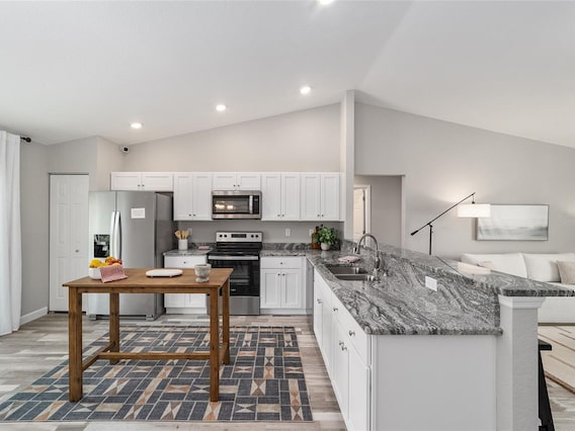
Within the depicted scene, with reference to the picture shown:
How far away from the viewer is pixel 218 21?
241 centimetres

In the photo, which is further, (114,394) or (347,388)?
(114,394)

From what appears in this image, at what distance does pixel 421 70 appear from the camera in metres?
3.81

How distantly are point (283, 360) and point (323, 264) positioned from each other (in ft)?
3.53

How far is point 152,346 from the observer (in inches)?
129

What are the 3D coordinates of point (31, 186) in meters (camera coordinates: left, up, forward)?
(3.51, 0.40, 4.07)

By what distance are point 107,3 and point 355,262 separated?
3141 mm

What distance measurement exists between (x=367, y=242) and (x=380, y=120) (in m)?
2.07

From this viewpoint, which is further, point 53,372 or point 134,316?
point 134,316

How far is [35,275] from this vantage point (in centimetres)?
413

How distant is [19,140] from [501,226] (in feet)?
23.4

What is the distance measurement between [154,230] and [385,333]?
356cm

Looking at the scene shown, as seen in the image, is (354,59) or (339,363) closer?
(339,363)

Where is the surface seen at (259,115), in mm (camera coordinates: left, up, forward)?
(457, 1609, 4953)

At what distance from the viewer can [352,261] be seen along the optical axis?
11.4 feet

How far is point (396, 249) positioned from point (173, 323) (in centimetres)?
297

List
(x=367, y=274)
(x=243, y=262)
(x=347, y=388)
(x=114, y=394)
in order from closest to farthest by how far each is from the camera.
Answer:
(x=347, y=388) < (x=114, y=394) < (x=367, y=274) < (x=243, y=262)

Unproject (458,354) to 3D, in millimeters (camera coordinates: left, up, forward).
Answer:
(-832, -681, 1547)

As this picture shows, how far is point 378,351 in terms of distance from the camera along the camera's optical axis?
152 cm

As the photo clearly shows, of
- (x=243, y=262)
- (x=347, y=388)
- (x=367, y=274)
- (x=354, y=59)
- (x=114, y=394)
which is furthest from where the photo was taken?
(x=243, y=262)

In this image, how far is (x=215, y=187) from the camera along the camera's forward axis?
15.4 feet

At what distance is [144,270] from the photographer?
2.95 m

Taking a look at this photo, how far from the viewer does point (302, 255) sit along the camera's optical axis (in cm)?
446
